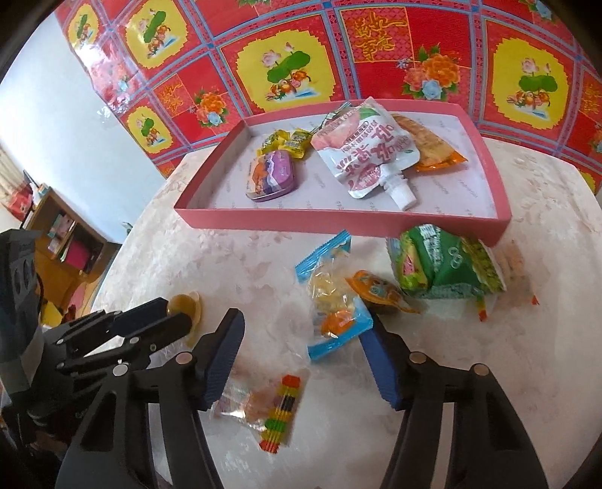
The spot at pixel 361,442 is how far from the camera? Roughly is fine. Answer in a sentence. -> I'd say 9 cm.
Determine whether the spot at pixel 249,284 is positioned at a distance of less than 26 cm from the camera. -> Yes.
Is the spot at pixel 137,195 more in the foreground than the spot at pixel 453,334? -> No.
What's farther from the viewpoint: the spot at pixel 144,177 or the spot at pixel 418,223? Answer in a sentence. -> It would be the spot at pixel 144,177.
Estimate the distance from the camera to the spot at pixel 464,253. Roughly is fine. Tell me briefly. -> About 9 cm from the camera.
